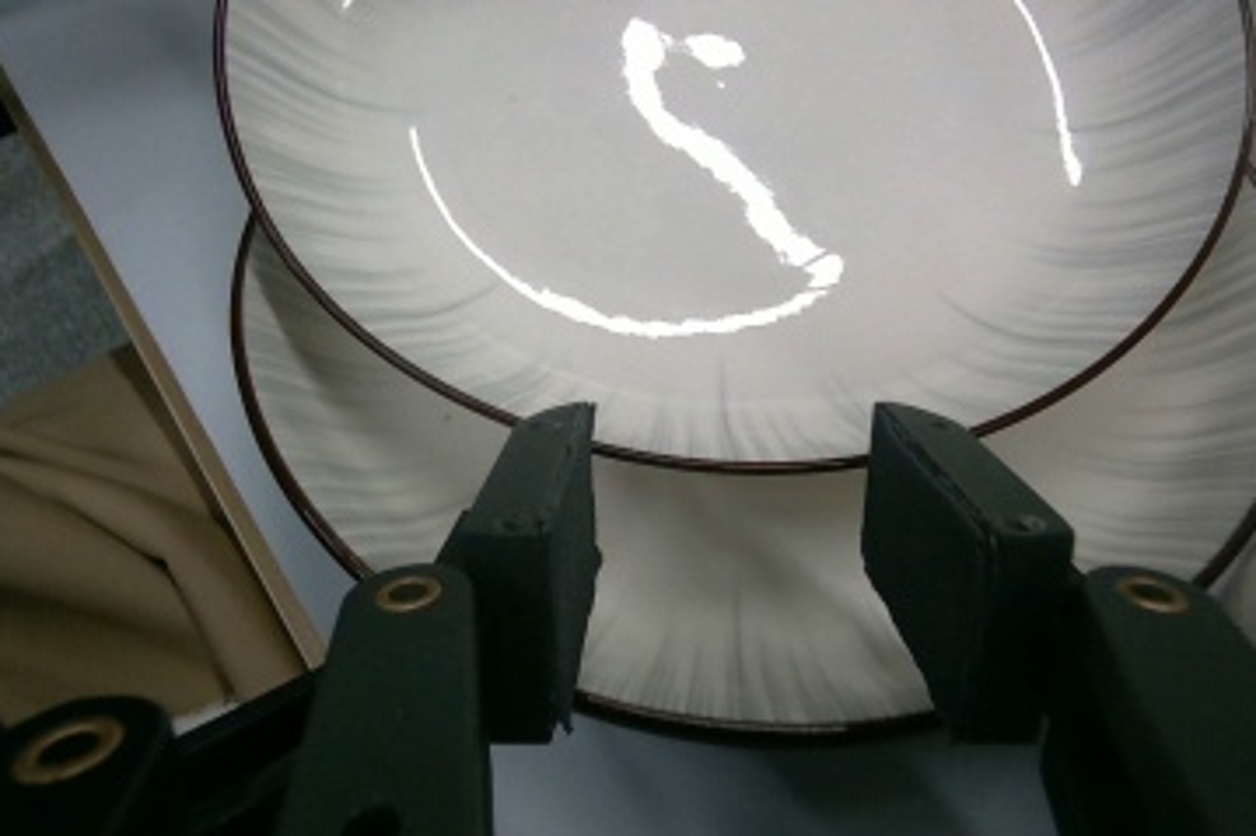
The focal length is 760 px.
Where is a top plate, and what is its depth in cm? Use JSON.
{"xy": [725, 218], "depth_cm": 16.5}
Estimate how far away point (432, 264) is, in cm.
14.7
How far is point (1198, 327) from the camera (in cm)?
12.8
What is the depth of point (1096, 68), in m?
0.159
